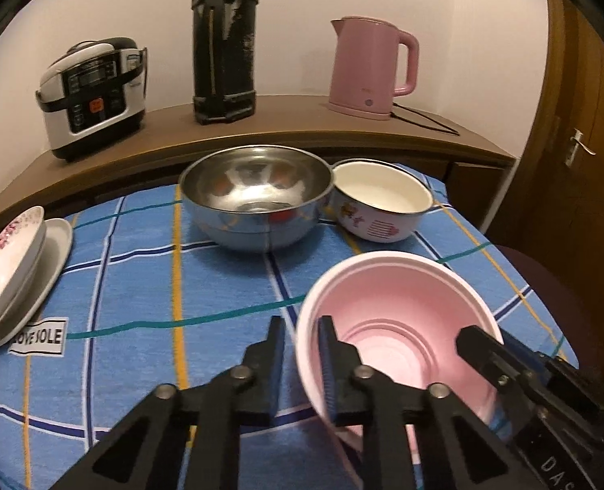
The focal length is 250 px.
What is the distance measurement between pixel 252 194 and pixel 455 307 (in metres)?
0.198

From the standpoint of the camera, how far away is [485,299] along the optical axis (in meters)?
0.186

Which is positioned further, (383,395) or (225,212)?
(225,212)

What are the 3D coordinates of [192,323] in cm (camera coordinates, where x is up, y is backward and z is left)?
(-5.3, -15.5, 7.6)

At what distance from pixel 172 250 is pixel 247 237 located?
85 mm

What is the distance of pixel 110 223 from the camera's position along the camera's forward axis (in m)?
0.224

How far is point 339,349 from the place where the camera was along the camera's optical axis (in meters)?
0.088

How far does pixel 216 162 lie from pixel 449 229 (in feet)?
0.882

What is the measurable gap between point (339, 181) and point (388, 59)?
0.369 metres

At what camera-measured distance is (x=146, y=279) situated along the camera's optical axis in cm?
17.5

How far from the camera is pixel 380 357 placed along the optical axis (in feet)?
0.468

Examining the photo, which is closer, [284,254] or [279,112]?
[284,254]

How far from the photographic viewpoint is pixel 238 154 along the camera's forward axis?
235 mm

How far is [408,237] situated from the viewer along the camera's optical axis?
0.244m

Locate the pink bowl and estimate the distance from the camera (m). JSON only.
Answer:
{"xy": [397, 329], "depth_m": 0.150}

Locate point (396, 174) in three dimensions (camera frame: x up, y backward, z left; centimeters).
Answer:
(8.0, -26.1, -10.6)

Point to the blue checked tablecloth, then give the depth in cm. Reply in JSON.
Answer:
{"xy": [133, 288], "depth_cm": 16.7}

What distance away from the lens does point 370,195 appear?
0.921 feet

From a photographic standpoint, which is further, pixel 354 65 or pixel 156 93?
pixel 156 93
